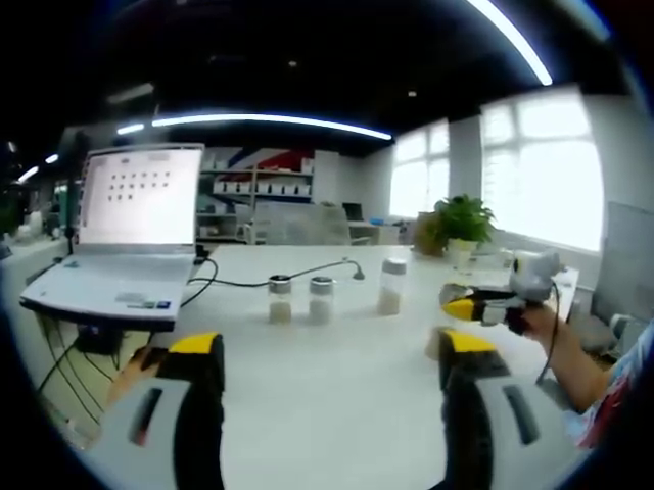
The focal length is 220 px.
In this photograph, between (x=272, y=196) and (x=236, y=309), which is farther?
(x=272, y=196)

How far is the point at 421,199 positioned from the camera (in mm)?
3503

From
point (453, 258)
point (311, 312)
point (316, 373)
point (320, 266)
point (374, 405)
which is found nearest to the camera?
point (374, 405)

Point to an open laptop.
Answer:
(134, 225)

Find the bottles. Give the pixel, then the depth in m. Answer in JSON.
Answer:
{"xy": [281, 297], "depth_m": 0.388}

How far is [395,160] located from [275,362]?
4.565 m

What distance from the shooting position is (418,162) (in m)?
3.517

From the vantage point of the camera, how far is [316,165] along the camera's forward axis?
200.76 inches

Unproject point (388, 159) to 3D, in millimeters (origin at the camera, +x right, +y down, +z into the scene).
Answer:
(1251, -1846, 4407)

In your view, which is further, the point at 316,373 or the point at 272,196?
the point at 272,196

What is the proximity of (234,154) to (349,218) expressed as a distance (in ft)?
11.097

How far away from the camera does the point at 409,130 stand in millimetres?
3640

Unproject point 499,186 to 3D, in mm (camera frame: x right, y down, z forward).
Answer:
(2089, -705, 2014)

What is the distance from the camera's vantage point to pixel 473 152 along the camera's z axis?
7.601ft

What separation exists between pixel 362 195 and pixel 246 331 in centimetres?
545.4

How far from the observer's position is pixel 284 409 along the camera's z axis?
19.1cm

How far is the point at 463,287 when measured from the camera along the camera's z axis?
0.949 feet

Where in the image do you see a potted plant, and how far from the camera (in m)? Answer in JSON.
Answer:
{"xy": [466, 218], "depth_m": 0.921}

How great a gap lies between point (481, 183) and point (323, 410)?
3040 mm

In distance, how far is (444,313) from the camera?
0.287 meters

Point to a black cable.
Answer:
[317, 268]
